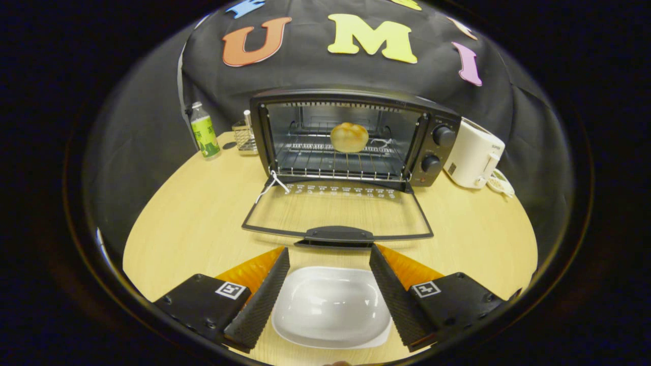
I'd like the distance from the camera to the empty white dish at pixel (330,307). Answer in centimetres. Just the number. 14.4
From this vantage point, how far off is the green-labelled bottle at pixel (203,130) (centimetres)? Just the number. 32.2
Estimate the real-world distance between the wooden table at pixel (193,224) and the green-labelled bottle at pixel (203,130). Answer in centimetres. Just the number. 28.5
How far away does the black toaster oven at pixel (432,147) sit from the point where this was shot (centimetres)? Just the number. 22.7
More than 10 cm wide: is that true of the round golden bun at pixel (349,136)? no
